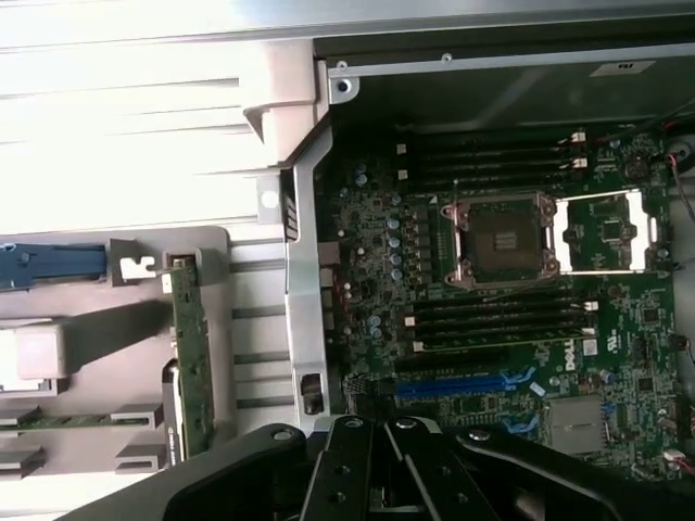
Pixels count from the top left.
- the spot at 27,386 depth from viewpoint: 13.7 inches
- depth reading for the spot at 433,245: 13.9 inches
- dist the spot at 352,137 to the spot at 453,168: 3.4 inches
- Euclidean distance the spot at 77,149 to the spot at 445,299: 13.4 inches
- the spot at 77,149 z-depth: 14.4 inches
